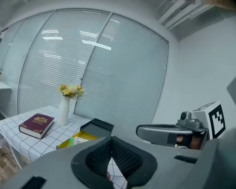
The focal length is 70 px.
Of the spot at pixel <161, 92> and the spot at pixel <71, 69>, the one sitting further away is the spot at pixel <161, 92>.
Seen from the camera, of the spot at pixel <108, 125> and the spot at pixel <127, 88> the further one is the spot at pixel <127, 88>.
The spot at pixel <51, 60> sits 0.666m from the camera.
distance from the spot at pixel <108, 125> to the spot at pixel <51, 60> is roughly 1.088m
